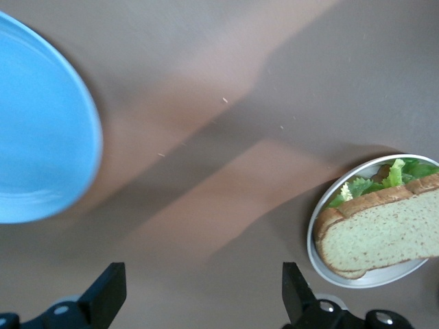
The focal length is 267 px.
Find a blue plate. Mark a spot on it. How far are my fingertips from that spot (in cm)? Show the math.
Where the fingertips would meet: at (204, 267), depth ≈ 16.4 cm
Blue plate: at (34, 130), depth ≈ 25.7 cm
Ahead = object depth − fingertip depth = 25.7 − 16.4 = 9.3 cm
Right of the fingertips ≈ -17.2 cm
Down from the fingertips ≈ -9.8 cm
Total distance = √(ahead² + right² + down²) = √(9.3² + (-17.2)² + (-9.8)²) = 21.9 cm
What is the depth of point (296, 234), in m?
0.35
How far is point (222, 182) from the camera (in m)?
0.31
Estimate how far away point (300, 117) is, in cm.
29.2
